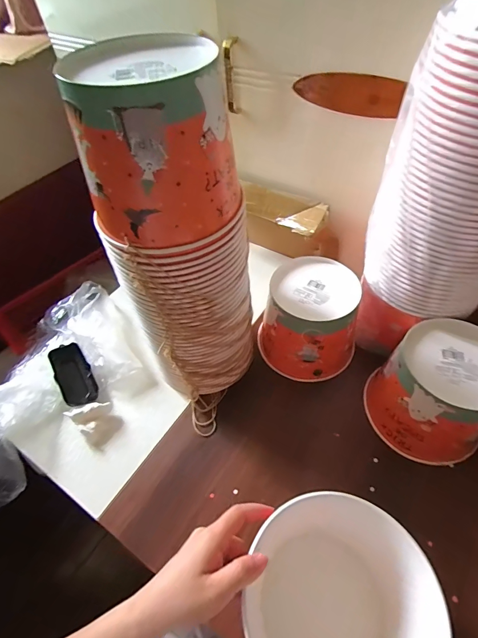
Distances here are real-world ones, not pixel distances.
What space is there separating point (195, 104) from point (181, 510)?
1.507 ft

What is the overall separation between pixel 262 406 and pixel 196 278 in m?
0.250

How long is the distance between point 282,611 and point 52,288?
3.317 feet

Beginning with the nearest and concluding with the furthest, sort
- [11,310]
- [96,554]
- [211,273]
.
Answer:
[211,273], [11,310], [96,554]

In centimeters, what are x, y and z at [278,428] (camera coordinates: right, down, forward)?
(5.7, 16.1, 51.7)

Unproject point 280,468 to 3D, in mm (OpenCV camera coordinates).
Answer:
(58, 209, 491)

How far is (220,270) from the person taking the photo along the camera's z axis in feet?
1.286

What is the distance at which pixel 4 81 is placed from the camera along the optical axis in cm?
84.6

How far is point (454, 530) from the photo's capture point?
0.439 metres

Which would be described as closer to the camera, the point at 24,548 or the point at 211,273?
the point at 211,273

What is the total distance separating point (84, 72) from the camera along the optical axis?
29.2 cm

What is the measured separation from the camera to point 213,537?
0.315m

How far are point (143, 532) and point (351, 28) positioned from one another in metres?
1.009

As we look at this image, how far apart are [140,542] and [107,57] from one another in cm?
52.7

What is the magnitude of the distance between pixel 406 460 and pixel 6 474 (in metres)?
0.621

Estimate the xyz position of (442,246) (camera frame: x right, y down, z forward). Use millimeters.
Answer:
(223, -80, 386)

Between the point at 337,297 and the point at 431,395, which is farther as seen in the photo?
the point at 337,297

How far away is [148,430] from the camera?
0.533m

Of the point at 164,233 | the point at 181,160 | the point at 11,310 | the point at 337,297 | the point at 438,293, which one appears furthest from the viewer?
the point at 11,310

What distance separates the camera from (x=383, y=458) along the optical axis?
488 mm

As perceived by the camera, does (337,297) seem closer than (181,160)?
No

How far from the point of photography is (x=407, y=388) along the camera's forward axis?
1.436 ft

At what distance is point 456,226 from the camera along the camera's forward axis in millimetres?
362
